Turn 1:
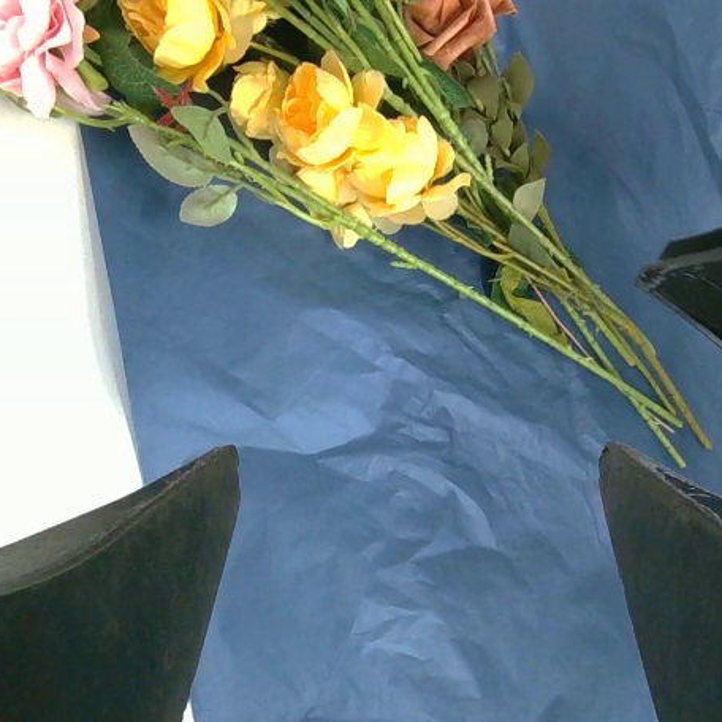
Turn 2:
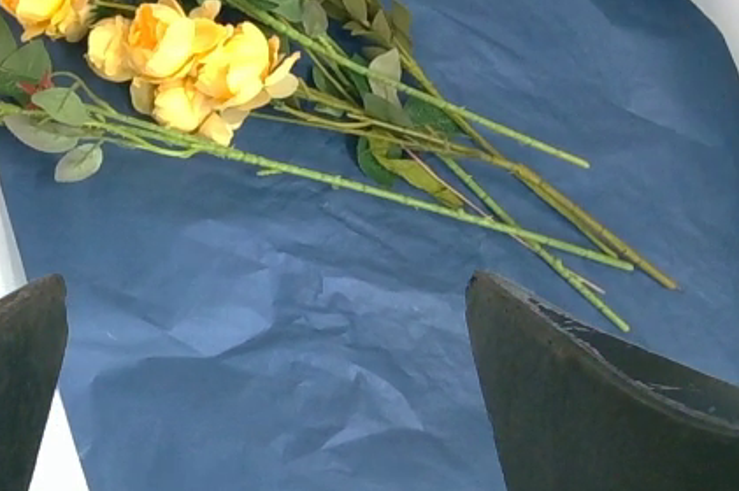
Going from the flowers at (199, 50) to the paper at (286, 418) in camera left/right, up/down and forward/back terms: 0.05 meters to the right, 0.20 meters down and 0.00 meters forward.
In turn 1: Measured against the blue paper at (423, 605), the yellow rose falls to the left in the image.
